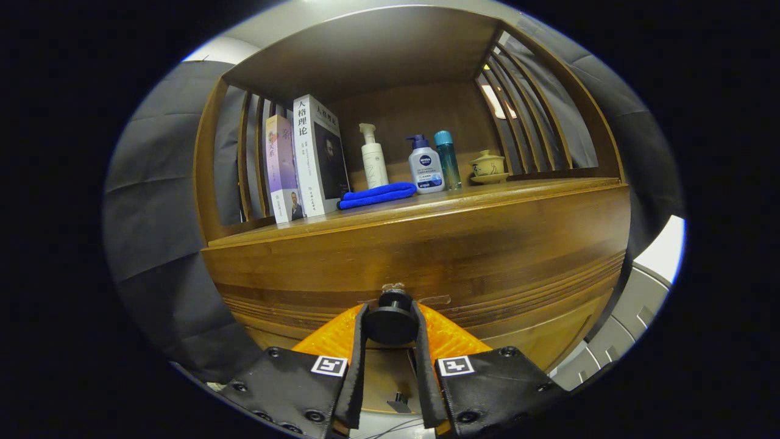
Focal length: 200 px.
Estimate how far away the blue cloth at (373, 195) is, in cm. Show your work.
Real size ≈ 13.3 cm
Edges: (338, 202), (415, 187)
Size in the image = √((415 - 338)² + (202 - 187)²) = 78 px
Depth = focal length × real size / size in the image = 200 × 13.3 / 78 = 34.1 cm
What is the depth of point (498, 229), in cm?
12.7
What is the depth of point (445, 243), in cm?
13.6
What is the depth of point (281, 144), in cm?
29.0
